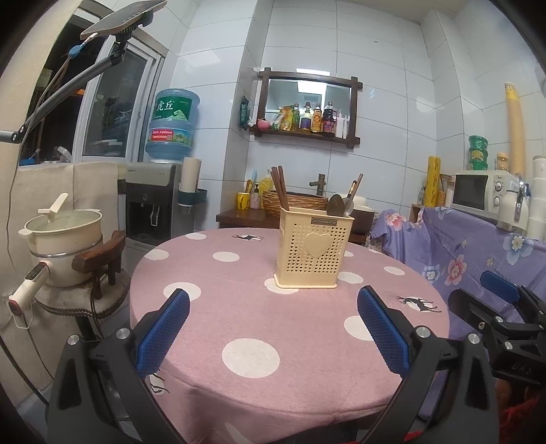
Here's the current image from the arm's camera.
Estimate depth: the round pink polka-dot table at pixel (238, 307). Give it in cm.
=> 32.5 centimeters
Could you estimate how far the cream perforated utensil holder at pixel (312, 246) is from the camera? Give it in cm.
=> 39.4 centimeters
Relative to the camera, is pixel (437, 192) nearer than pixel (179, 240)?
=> no
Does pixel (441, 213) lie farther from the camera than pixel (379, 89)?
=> no
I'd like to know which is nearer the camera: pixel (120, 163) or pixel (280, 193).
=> pixel (280, 193)
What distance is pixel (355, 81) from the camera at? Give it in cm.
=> 117.6 centimeters
